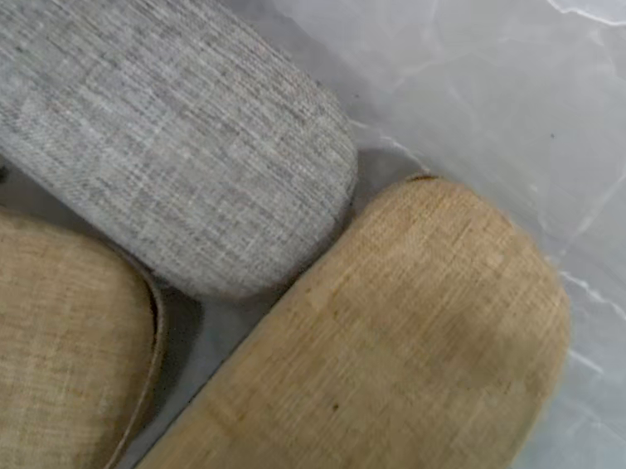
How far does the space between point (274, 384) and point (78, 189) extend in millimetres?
60

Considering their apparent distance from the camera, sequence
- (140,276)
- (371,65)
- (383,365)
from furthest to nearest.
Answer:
(371,65) → (140,276) → (383,365)

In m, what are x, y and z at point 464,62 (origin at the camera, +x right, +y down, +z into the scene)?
(0.048, -0.051, 0.166)

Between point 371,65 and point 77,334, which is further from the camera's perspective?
point 371,65

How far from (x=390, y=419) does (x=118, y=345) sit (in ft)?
0.199

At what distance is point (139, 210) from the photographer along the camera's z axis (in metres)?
0.133

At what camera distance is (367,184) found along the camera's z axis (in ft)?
0.534

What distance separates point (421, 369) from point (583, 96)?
101 millimetres

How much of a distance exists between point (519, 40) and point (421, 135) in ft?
0.146

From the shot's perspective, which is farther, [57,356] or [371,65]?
[371,65]

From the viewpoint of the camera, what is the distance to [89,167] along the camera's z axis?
0.134 metres

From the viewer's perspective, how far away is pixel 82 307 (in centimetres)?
13.1

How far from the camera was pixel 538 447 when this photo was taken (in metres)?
0.147

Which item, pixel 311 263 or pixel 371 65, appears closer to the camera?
pixel 311 263

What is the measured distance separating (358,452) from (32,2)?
4.70 inches

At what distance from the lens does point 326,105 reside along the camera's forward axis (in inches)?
5.36

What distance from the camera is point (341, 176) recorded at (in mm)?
135

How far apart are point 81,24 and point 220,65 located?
0.032 metres

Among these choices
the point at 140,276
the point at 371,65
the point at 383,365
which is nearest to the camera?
the point at 383,365

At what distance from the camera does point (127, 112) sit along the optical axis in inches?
5.23

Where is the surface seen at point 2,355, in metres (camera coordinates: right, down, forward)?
(-0.061, 0.022, 0.128)

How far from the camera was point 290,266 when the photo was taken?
13.3 cm

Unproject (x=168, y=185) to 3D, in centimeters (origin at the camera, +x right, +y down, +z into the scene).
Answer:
(-3.0, -1.1, 13.1)
